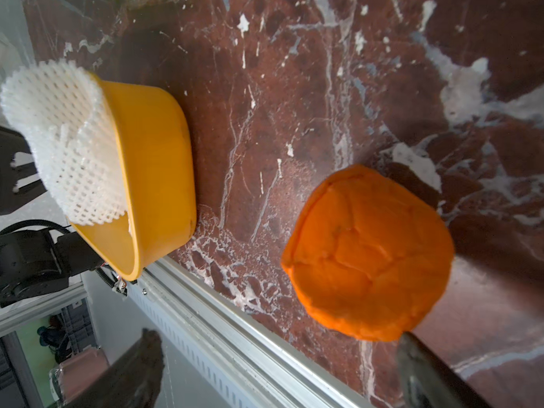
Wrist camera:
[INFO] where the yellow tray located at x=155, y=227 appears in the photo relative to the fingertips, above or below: above
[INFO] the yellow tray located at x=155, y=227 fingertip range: 15.3 cm
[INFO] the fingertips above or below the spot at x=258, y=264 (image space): below
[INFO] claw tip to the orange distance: 4.5 cm
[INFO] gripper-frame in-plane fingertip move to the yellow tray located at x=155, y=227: left by 9.8 cm, down by 3.1 cm
